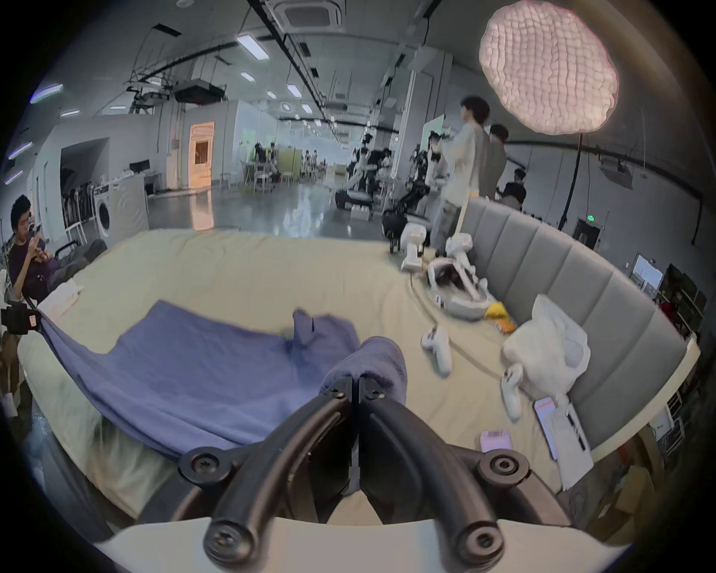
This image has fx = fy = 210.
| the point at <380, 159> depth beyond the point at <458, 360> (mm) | 3088 |
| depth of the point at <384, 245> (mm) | 1065 |
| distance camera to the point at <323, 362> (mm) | 408 |
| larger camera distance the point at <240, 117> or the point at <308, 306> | point at <240, 117> |
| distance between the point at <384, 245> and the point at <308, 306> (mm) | 632 |
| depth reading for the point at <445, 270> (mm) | 756 |
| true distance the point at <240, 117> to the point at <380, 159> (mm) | 4949 |
